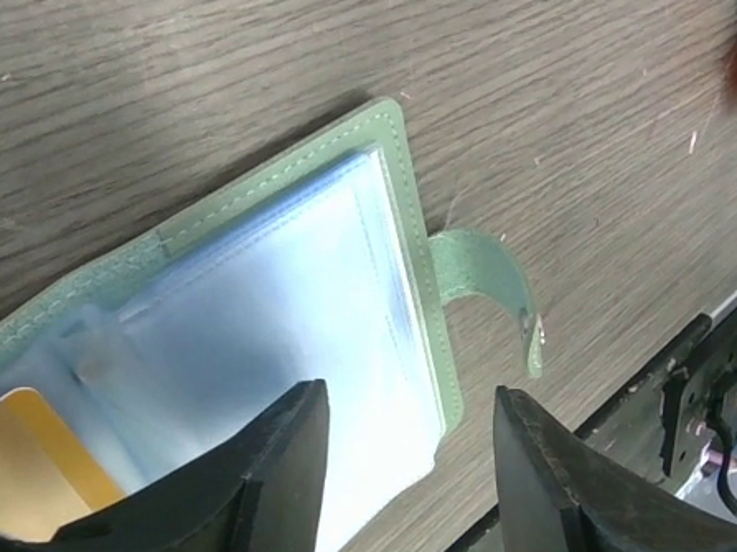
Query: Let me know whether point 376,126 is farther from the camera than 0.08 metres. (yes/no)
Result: yes
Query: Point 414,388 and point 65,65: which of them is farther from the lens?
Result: point 414,388
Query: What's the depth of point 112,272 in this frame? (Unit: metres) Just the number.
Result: 0.126
